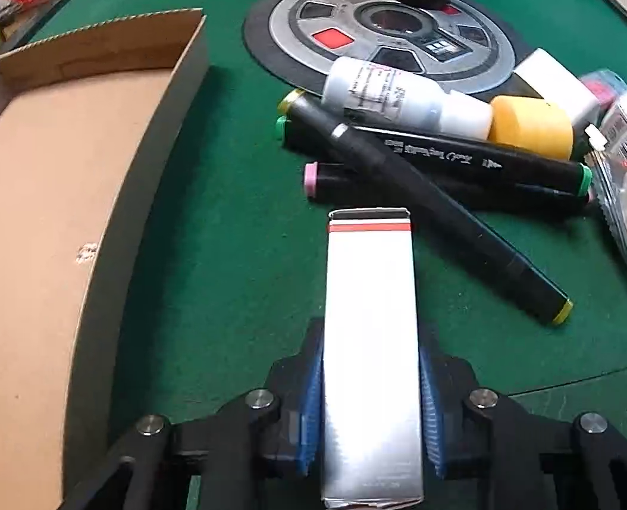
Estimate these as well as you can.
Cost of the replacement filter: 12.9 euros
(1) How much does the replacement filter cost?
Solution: 12.9 euros
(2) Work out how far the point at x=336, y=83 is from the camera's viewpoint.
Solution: Around 150 mm.
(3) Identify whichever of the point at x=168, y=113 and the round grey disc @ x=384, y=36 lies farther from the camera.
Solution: The round grey disc @ x=384, y=36.
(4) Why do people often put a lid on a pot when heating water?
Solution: A lid traps heat and steam, so the water boils sooner and uses less energy.
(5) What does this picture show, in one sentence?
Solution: A gripper is holding a slim white box above a green work surface scattered with markers, a bottle and other small items, next to an open cardboard container.
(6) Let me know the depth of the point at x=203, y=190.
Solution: Around 157 mm.
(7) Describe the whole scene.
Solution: A black gripper with blue pads holds a narrow white box with a red stripe over a green surface. Beyond it are three dark pens or markers with coloured ends, a white bottle, a yellow object and a round grey and black object. An open cardboard box or tray sits on the left.
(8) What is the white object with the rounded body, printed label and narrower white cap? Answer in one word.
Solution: Bottle
